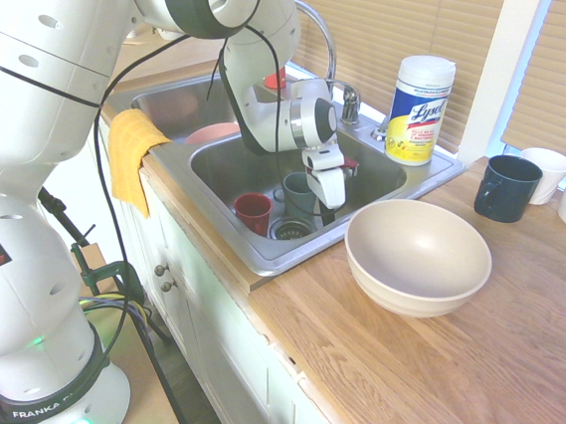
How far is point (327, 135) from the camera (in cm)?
71.8
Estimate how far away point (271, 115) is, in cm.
72.4
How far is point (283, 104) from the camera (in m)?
0.731
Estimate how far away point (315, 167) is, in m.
0.766
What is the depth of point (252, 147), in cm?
75.2
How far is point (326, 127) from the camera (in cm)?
70.8
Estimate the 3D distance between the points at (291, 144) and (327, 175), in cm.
9.8
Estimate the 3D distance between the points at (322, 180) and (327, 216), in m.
0.129
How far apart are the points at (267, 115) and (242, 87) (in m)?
0.116
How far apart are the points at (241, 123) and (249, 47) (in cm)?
21.0
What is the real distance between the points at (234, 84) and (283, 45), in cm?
12.0
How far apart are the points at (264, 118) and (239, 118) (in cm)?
4.9
